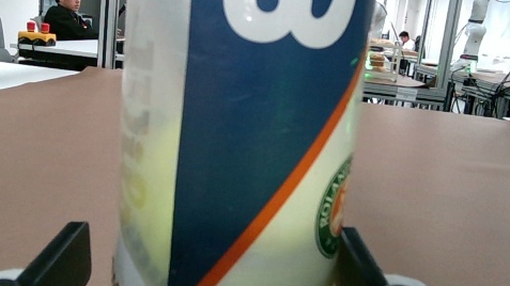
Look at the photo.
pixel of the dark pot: Dark pot not visible.
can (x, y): column 257, row 88
